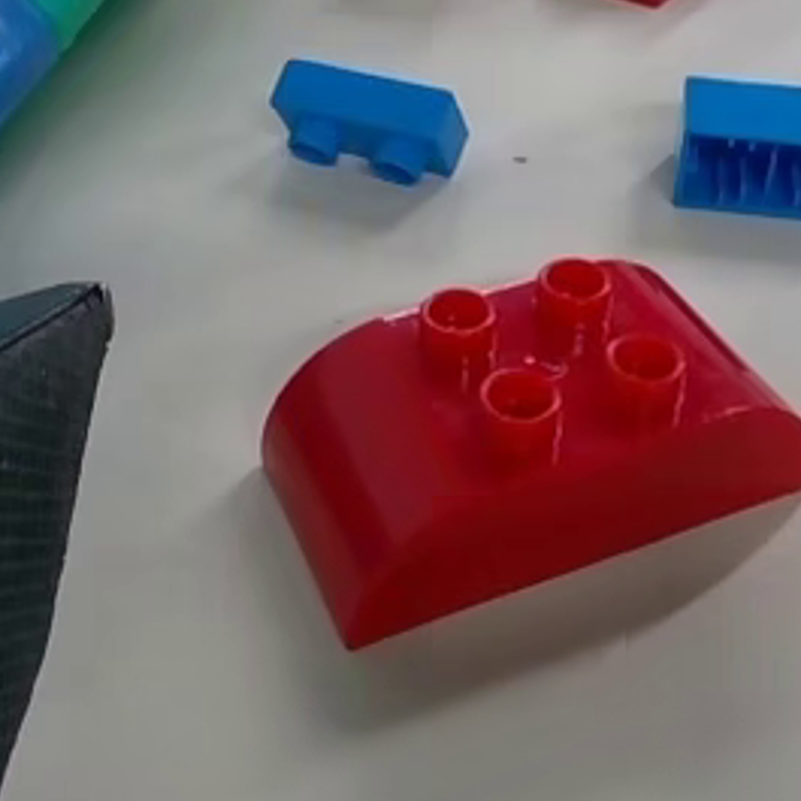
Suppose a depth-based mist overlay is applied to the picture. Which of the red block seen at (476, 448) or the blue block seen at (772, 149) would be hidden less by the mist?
the red block
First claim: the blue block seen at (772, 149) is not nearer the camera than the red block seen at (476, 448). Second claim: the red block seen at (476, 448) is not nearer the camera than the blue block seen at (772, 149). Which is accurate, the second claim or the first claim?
the first claim
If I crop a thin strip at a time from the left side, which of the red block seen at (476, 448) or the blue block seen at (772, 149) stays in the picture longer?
the blue block
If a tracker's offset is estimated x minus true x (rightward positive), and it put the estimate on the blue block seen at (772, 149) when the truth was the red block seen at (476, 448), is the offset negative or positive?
positive
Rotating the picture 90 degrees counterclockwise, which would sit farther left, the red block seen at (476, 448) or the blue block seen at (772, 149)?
the blue block
